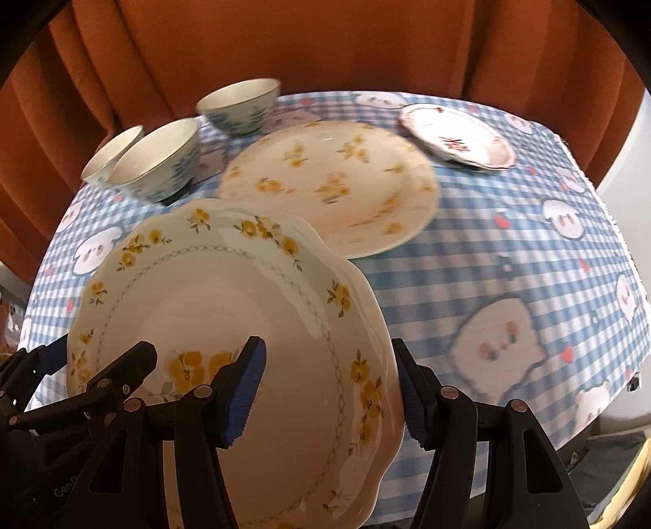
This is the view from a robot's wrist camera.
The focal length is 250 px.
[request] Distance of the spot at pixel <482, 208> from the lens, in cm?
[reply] 23.3 centimeters
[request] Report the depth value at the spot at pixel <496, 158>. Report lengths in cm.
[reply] 25.9 centimeters
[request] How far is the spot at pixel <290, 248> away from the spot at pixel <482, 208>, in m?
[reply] 0.234 meters
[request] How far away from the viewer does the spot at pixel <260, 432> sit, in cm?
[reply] 11.0 centimeters
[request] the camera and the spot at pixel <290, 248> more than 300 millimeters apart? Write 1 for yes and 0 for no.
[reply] 0
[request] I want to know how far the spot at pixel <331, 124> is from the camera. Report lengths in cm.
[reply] 26.0 centimeters
